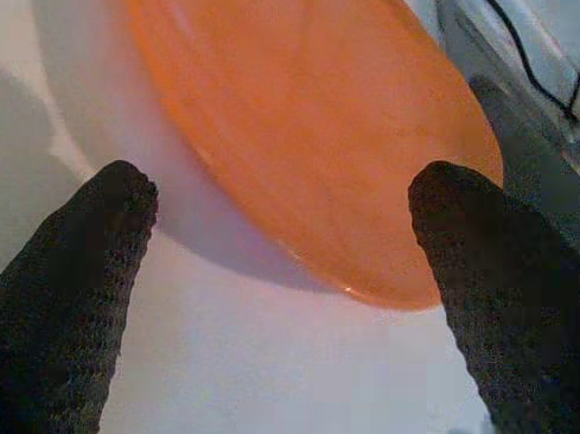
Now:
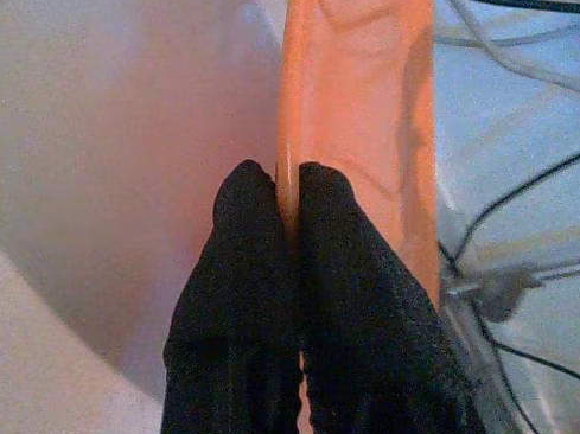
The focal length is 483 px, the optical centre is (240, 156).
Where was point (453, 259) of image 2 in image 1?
[567, 107]
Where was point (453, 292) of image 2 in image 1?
[571, 140]
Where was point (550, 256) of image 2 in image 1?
out of view
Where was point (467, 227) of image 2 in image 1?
out of view
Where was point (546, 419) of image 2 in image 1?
out of view
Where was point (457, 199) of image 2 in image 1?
[563, 47]
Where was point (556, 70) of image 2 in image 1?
out of view
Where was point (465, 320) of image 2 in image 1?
out of view
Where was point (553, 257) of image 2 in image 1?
out of view
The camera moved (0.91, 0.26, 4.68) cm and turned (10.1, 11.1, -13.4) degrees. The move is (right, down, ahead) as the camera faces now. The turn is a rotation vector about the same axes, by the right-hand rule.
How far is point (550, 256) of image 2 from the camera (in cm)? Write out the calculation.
In image 1: out of view, so can't triangulate
Depth: about 52.8 cm
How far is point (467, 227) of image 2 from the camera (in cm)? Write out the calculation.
In image 1: out of view, so can't triangulate
Depth: about 52.8 cm
